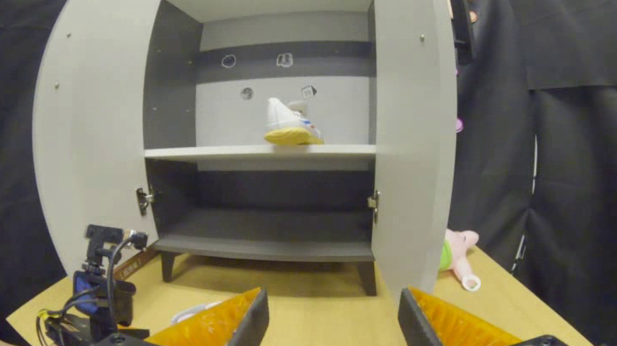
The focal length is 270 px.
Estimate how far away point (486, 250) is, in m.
1.06
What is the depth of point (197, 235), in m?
0.53
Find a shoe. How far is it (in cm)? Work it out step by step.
Position in the image: (290, 125)
Edges: (266, 120), (313, 125)
Size in the image = √((313 - 266)² + (125 - 120)²) = 47 px
Real size ≈ 7.3 cm
Distance = focal length × real size / size in the image = 270 × 7.3 / 47 = 41.9 cm
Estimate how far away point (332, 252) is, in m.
0.49
